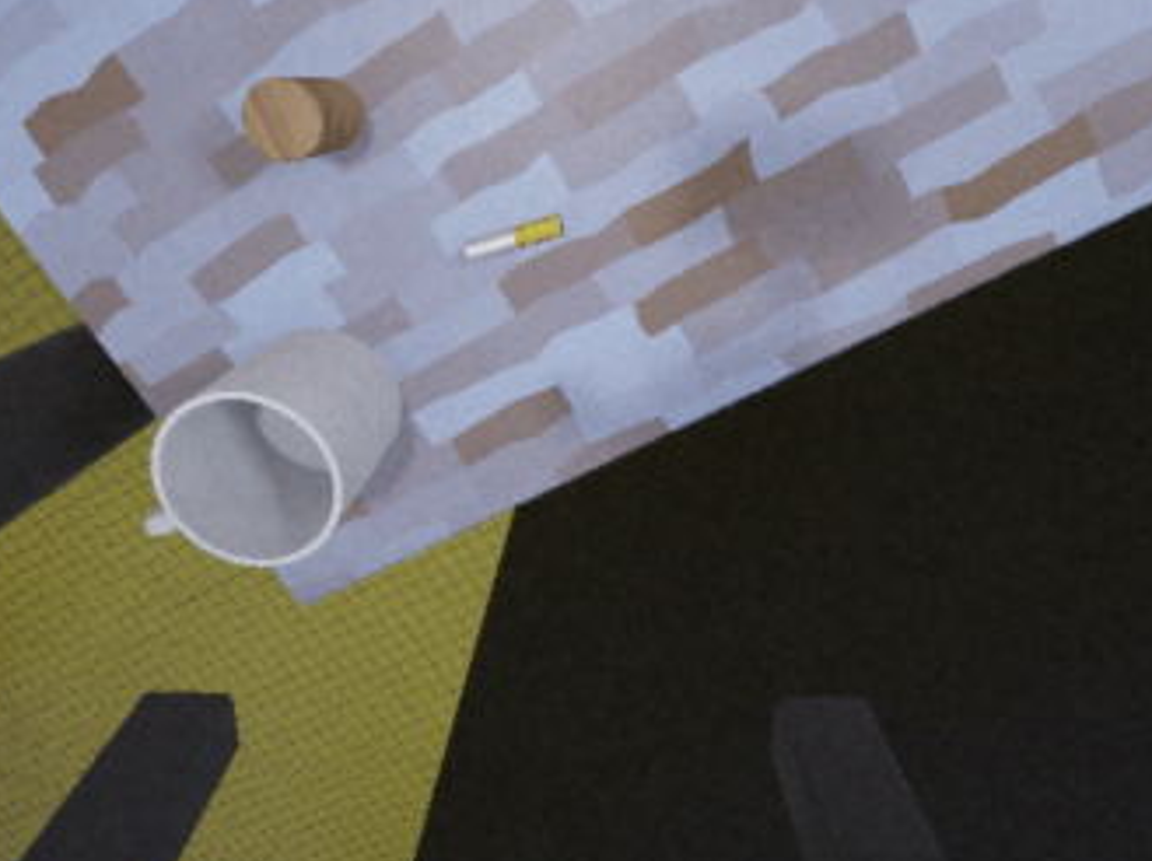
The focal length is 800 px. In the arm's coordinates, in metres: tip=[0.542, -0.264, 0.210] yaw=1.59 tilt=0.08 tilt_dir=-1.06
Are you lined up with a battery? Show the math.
Battery: at (516, 239)
Spot straight below the gripper: (594, 287)
Error right in the image ≈ -0.035 m
Error up in the image ≈ 0.024 m
Image right, in the arm's axes = (cos(yaw), sin(yaw)) = (cos(1.59), sin(1.59)) = (-0.019, 1.000)
Image up, in the arm's axes = (-sin(yaw), cos(yaw)) = (-1.000, -0.019)
Move = error right × image right + error up × image up = -0.035 × (-0.019, 1.000) + 0.024 × (-1.000, -0.019) = (-0.023, -0.035) m
New position = tip + move = (0.542, -0.264) + (-0.023, -0.035) = (0.519, -0.299) m
Length of the move = √((-0.023)² + (-0.035)²) = 0.042 m
Lined up (within 0.02 m)? 0.042 ≥ 0.02, so no
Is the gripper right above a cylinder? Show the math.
Cylinder: at (302, 117)
Spot straight below the gripper: (594, 287)
Error right in the image ≈ -0.109 m
Error up in the image ≈ 0.076 m
Image right, in the arm's axes = (cos(yaw), sin(yaw)) = (cos(1.59), sin(1.59)) = (-0.019, 1.000)
Image up, in the arm's axes = (-sin(yaw), cos(yaw)) = (-1.000, -0.019)
Move = error right × image right + error up × image up = -0.109 × (-0.019, 1.000) + 0.076 × (-1.000, -0.019) = (-0.074, -0.110) m
New position = tip + move = (0.542, -0.264) + (-0.074, -0.110) = (0.468, -0.374) m
Length of the move = √((-0.074)² + (-0.110)²) = 0.133 m
Lined up (within 0.02 m)? 0.133 ≥ 0.02, so no
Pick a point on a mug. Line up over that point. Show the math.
Mug: at (264, 460)
Spot straight below the gripper: (594, 287)
Error right in the image ≈ -0.160 m
Error up in the image ≈ -0.086 m
Image right, in the arm's axes = (cos(yaw), sin(yaw)) = (cos(1.59), sin(1.59)) = (-0.019, 1.000)
Image up, in the arm's axes = (-sin(yaw), cos(yaw)) = (-1.000, -0.019)
Move = error right × image right + error up × image up = -0.160 × (-0.019, 1.000) + (-0.086) × (-1.000, -0.019) = (0.089, -0.158) m
New position = tip + move = (0.542, -0.264) + (0.089, -0.158) = (0.631, -0.422) m
Length of the move = √(0.089² + (-0.158)²) = 0.181 m
Lined up before the move (within 0.02 m)? 0.181 ≥ 0.02, so no
